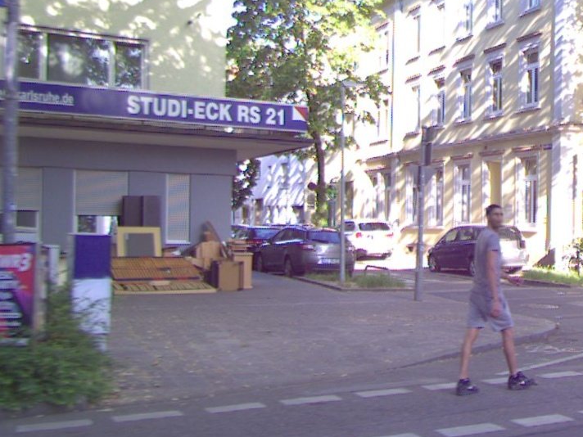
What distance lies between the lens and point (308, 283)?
768 inches

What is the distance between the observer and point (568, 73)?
2645 centimetres

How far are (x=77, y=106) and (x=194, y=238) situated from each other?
4.04m

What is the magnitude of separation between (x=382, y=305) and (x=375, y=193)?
88.1 ft

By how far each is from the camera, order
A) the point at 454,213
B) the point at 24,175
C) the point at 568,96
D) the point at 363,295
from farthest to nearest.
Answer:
1. the point at 454,213
2. the point at 568,96
3. the point at 24,175
4. the point at 363,295

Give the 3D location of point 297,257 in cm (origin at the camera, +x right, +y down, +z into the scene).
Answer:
(24, 99, 2182)

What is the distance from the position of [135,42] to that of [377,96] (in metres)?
16.7

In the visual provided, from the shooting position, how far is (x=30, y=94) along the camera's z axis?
60.3ft

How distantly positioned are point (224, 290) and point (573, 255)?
381 inches

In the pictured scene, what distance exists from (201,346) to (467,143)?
23.9 metres

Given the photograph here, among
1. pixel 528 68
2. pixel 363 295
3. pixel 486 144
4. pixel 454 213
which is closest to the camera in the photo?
pixel 363 295

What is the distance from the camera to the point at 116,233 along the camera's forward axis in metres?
19.4

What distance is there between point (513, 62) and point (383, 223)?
8820 millimetres

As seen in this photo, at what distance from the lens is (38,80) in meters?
18.4

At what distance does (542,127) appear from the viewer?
88.9 feet

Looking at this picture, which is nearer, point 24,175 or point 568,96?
point 24,175

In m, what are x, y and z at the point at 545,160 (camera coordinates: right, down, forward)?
(8.86, -1.98, 27.34)

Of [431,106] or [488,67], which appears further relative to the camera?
[431,106]

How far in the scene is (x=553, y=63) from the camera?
26774 millimetres

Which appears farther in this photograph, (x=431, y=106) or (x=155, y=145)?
(x=431, y=106)

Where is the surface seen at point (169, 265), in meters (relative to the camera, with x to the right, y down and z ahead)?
(-2.58, 1.00, 19.08)

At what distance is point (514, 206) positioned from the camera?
96.1 ft

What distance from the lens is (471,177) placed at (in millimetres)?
32393
